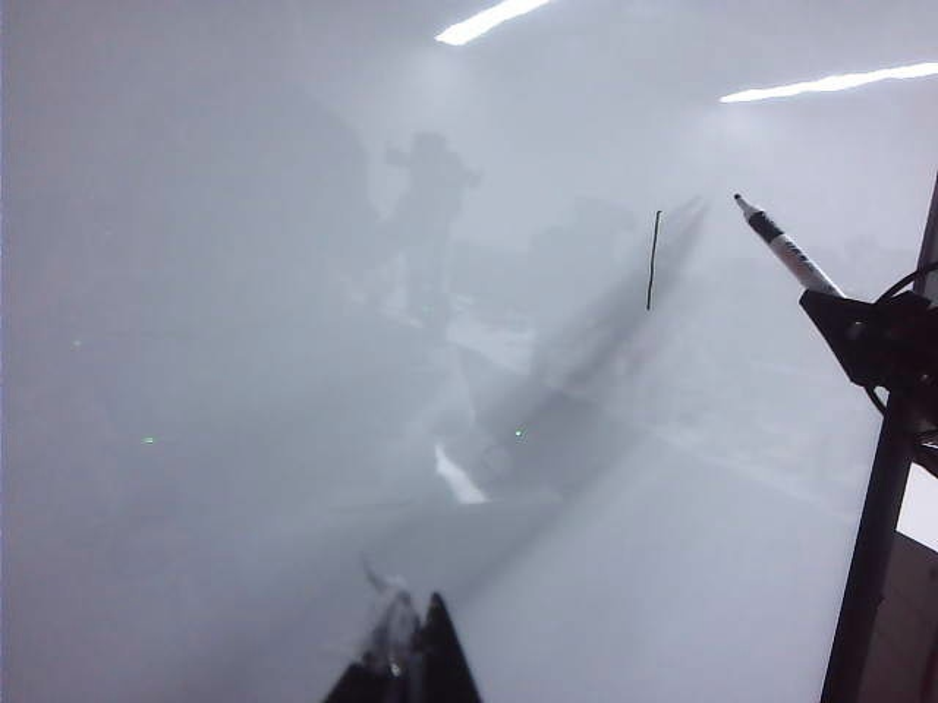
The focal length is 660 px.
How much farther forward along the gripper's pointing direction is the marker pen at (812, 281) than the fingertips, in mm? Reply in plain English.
345 mm or so.
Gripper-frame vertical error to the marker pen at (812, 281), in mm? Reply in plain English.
Shift 93 mm down.
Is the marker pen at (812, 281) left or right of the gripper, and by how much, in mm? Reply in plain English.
Looks like 224 mm to the right.
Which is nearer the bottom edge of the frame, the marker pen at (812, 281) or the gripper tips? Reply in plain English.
The gripper tips are nearer the bottom of the frame than the marker pen at (812, 281).
